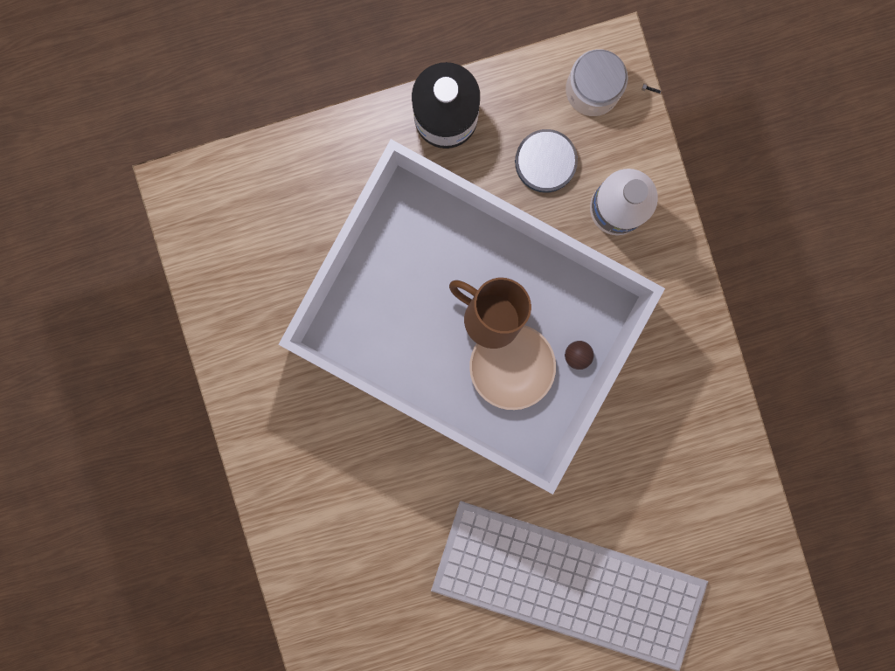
How far off is the surface at (660,11) from whoever took this picture?

It's roughly 3.98 m from the lens.

camera to the can at (546,161) distance pls

About 3.01 m.

Give me the depth of the bottle at (446,105).

It's about 2.76 m away.

From the camera, how far is the surface at (846,449)?

That's 3.97 m.

How far back from the lens is the jar at (596,82)?

2.91 m from the camera.

Depth estimate for the ball at (579,355), please.

It's 3.00 m away.

Could you estimate how far the surface at (614,99) is from the camera?

Maybe 2.91 m.

Is it the surface at (637,287) or the surface at (460,3) that's closer to the camera?

The surface at (637,287).

